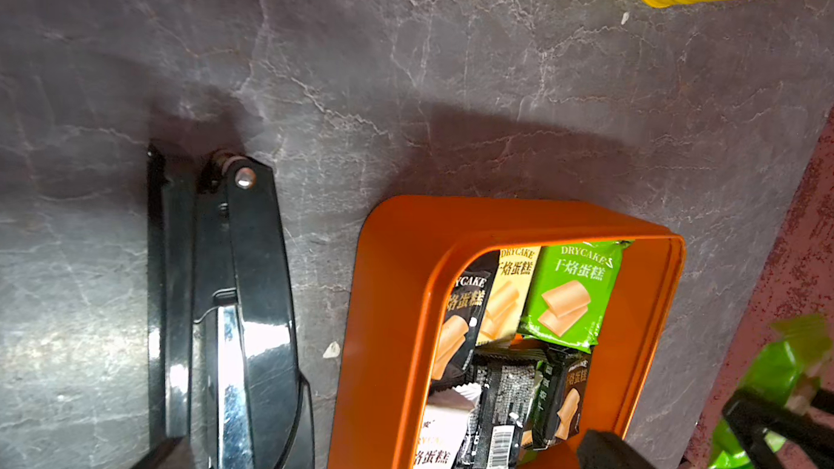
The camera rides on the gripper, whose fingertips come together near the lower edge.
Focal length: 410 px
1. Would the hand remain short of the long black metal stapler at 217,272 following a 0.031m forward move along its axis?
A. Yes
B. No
A
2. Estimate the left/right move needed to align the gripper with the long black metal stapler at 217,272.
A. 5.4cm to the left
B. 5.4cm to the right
A
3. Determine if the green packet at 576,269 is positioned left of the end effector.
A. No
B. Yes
A
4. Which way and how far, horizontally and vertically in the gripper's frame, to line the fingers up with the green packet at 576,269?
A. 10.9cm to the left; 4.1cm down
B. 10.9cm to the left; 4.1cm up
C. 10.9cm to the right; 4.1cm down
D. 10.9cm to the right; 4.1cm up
C
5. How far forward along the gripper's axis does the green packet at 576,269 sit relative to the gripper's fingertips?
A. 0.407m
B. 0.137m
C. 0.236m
B
